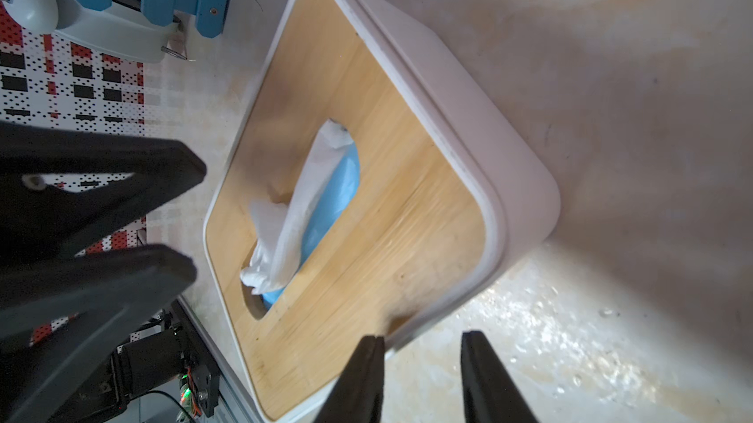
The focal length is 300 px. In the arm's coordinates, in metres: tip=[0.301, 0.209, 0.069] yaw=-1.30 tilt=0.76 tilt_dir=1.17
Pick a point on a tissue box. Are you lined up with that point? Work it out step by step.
Tissue box: at (456, 203)
Going straight down, the gripper lands at: (494, 298)
Gap right in the picture ≈ 0.014 m (measured in the arm's xy plane; from this camera angle, the point appears left of the landing spot)
Gap up in the picture ≈ 0.047 m
Picture right, in the arm's axes = (cos(yaw), sin(yaw)) = (cos(-1.30), sin(-1.30)) = (0.267, -0.964)
Picture up, in the arm's axes = (-sin(yaw), cos(yaw)) = (0.964, 0.267)
Move = gap right × picture right + gap up × picture up = 0.014 × (0.267, -0.964) + 0.047 × (0.964, 0.267) = (0.049, -0.001) m
New position = tip + move = (0.301, 0.209) + (0.049, -0.001) = (0.350, 0.208) m
Length of the move = √(0.049² + (-0.001)²) = 0.049 m
Lined up (within 0.02 m)? 0.049 ≥ 0.02, so no
